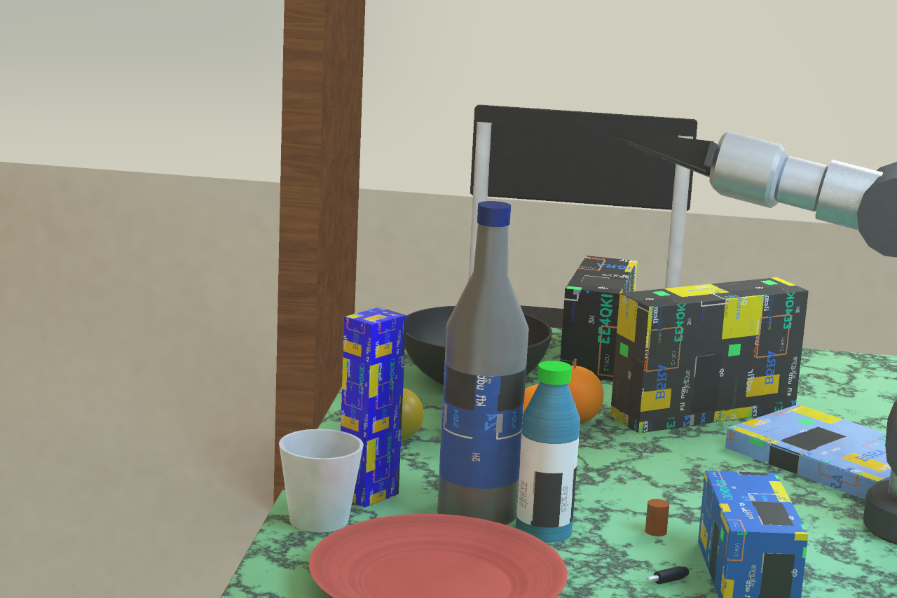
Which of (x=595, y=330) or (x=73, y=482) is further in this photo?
(x=73, y=482)

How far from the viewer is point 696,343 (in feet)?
6.153

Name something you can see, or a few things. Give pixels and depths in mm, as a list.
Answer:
- box [595, 313]: 2022 mm

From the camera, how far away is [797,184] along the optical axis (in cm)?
156.4

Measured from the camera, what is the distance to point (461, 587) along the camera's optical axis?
1477 mm

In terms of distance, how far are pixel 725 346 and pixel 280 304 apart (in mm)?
1594

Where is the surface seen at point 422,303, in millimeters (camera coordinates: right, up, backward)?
(-76, -13, -4994)

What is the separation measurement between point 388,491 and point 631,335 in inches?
14.14

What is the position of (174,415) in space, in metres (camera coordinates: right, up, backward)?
(-0.636, -0.271, -4.007)

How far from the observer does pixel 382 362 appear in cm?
161.4

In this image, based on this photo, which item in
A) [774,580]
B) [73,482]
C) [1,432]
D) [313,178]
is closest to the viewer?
[774,580]

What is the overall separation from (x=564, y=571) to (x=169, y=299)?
3.556 m

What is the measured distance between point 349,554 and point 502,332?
0.791 feet

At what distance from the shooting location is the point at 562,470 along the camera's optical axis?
1.567 meters

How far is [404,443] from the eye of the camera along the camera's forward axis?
181.0 cm

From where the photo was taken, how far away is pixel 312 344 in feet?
11.063

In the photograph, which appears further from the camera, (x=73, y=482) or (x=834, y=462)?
(x=73, y=482)

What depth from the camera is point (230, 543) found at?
3341mm
